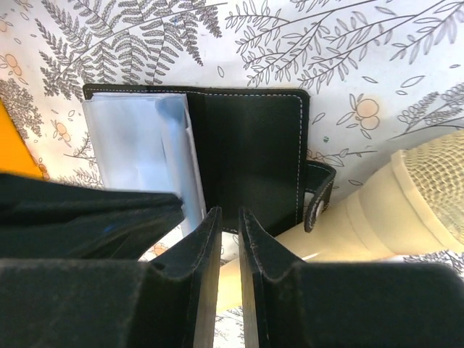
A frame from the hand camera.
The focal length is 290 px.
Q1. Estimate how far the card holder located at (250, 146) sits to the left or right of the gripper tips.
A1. right by 1.2cm

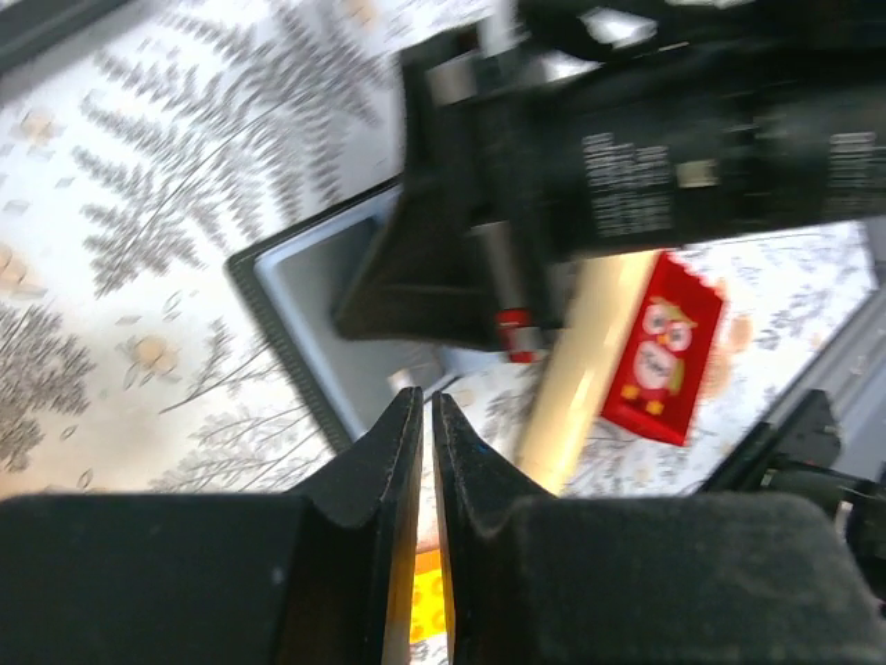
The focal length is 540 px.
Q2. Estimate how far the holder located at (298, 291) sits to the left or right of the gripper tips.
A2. left by 5.5cm

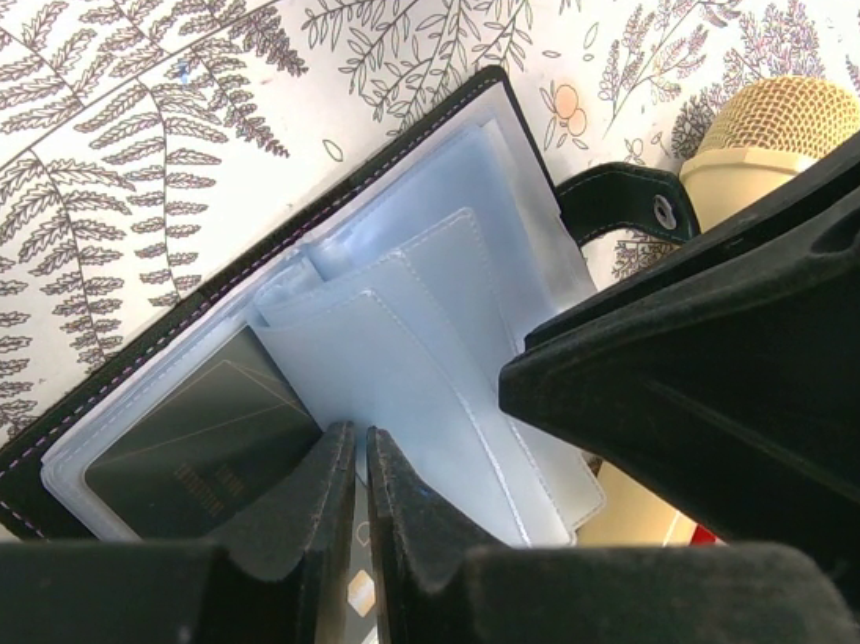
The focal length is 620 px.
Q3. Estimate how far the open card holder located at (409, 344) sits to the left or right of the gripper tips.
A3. right by 1.3cm

